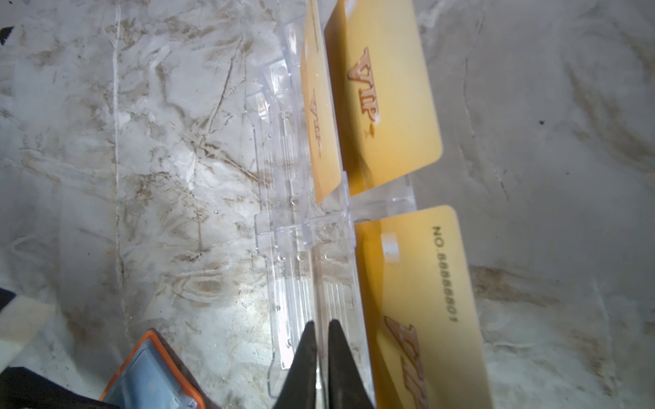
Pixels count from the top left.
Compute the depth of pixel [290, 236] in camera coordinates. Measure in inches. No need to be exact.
7 in
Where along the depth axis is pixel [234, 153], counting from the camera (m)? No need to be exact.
0.21 m
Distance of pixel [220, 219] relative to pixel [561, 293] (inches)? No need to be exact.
10 in
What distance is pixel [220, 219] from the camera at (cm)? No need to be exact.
20 cm
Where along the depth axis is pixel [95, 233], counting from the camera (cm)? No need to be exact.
24 cm
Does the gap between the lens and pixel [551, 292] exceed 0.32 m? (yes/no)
no
